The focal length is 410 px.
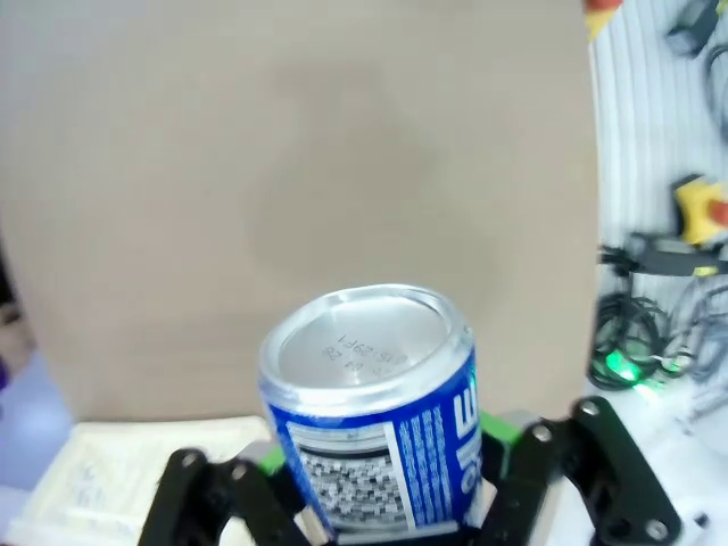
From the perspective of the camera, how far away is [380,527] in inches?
3.71

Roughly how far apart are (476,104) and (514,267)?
14.5 cm

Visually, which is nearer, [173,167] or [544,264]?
[173,167]

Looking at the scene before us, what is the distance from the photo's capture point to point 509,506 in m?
0.074

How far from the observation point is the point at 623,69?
40.8 centimetres

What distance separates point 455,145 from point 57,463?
500 mm

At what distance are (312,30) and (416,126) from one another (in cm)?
11.2

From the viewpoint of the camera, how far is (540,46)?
11.14 inches

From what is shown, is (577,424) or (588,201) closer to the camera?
(577,424)

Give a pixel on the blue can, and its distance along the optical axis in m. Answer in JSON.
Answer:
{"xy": [370, 377], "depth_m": 0.087}

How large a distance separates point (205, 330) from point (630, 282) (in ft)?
1.781

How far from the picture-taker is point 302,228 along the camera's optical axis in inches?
12.81

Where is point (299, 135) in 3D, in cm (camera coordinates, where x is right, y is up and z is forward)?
(-5.0, 11.1, 30.1)

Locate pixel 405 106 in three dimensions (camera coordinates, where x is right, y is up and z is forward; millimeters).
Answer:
(31, 134, 297)

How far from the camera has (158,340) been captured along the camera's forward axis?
35.3cm

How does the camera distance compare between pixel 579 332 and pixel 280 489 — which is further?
pixel 579 332

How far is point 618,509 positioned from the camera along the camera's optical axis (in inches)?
2.60

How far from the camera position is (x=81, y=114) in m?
0.277
